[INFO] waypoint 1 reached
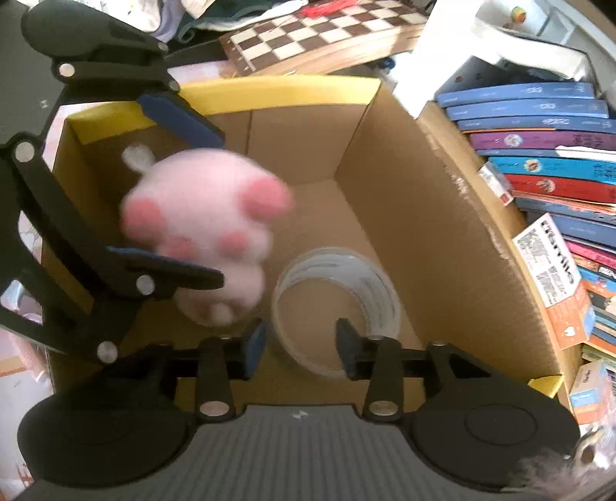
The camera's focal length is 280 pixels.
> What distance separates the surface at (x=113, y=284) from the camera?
It's about 76 millimetres away.
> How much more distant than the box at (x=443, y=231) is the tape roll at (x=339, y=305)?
Around 53 millimetres, I think.
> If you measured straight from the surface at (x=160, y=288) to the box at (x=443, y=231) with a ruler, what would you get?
Roughly 163 millimetres.
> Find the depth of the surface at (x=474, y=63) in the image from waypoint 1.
It's about 252 millimetres away.
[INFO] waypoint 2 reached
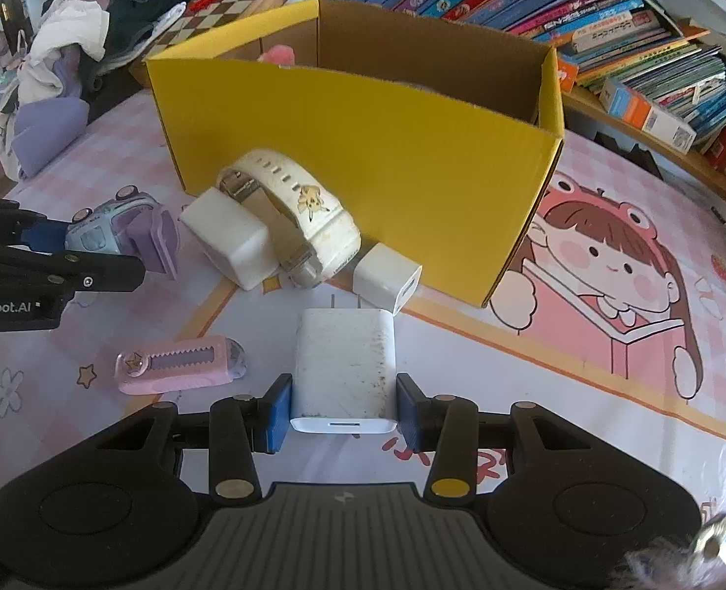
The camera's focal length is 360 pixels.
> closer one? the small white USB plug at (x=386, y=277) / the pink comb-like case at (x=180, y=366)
The pink comb-like case.
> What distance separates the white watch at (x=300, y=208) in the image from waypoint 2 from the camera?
Around 164 millimetres.
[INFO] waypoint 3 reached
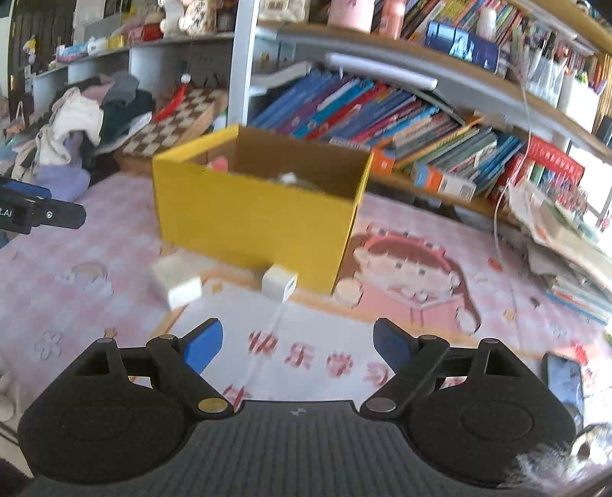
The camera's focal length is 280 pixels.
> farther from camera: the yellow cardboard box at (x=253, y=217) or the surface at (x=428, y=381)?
The farther one is the yellow cardboard box at (x=253, y=217).
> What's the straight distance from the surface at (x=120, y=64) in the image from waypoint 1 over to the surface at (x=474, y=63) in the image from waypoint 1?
382 millimetres
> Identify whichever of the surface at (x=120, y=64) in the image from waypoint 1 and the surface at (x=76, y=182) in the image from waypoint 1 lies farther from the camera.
Farther: the surface at (x=76, y=182) in the image from waypoint 1
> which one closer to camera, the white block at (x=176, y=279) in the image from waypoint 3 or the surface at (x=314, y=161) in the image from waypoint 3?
The white block at (x=176, y=279) in the image from waypoint 3 is in front.
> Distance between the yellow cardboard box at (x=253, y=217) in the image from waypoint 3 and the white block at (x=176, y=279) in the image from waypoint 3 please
Straight line: 101 millimetres.
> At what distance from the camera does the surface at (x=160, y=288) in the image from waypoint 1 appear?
Maybe 99 millimetres.
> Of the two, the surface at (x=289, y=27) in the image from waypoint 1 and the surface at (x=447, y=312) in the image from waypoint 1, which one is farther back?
The surface at (x=289, y=27) in the image from waypoint 1 sits farther back.
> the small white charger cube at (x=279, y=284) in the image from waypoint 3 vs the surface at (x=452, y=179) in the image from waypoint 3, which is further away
Probably the surface at (x=452, y=179) in the image from waypoint 3.
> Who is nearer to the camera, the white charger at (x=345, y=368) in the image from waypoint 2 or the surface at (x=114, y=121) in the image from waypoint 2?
The white charger at (x=345, y=368) in the image from waypoint 2, I think.
